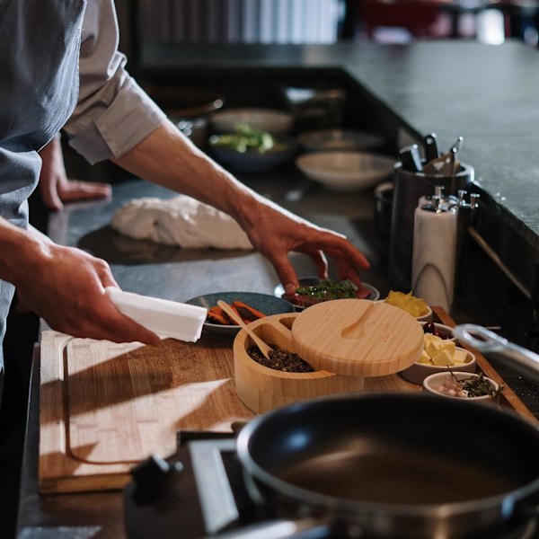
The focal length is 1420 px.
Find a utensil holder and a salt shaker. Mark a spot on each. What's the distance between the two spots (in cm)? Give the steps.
Utensil holder: at (407, 211), depth ~ 208.1 cm
Salt shaker: at (434, 252), depth ~ 199.6 cm
Difference in the image plane ~ 6.8 cm
Depth difference = 208.1 - 199.6 = 8.5 cm
Distance = sqrt(difference in the image plane**2 + depth difference**2) = sqrt(6.8**2 + 8.5**2) = 10.9 cm
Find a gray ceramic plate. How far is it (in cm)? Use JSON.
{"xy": [245, 297], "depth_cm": 197.6}
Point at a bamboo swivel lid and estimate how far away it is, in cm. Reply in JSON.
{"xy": [357, 338], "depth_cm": 169.5}
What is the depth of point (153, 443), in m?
1.614
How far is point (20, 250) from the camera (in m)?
1.616
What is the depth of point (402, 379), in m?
1.779
